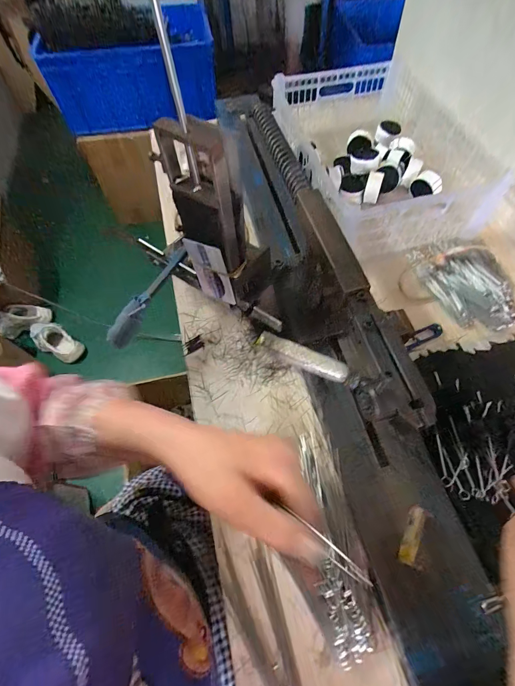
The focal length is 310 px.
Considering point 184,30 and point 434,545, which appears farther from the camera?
point 184,30

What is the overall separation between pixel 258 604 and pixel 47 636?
238mm

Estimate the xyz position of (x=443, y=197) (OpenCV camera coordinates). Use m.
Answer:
(0.274, -0.212, 0.463)

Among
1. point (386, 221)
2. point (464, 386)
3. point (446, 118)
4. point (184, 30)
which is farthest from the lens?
point (184, 30)

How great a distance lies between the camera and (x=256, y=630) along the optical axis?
308mm

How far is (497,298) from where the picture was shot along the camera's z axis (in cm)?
45.9

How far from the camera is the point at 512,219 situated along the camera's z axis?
53.0 cm

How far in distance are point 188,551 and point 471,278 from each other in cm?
55.9

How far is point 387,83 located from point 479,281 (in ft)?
1.501

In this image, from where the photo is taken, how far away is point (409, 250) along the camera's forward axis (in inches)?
21.42

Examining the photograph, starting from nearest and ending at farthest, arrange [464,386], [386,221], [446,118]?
1. [464,386]
2. [386,221]
3. [446,118]

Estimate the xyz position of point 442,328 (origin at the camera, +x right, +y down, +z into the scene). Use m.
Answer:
(0.280, -0.020, 0.463)

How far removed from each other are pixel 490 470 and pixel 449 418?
0.071m

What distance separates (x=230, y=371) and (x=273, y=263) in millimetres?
167

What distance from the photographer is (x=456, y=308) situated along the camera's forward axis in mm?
481

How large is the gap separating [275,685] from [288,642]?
1.33 inches

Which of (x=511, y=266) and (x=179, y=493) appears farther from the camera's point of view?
(x=511, y=266)

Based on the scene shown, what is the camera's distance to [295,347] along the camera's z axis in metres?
0.272

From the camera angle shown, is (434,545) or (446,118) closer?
(434,545)

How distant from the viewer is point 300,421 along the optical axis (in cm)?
41.6

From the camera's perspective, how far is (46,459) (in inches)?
11.33

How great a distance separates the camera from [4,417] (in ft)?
0.862

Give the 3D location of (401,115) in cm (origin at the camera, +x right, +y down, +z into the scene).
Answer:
(31.5, -49.4, 70.2)
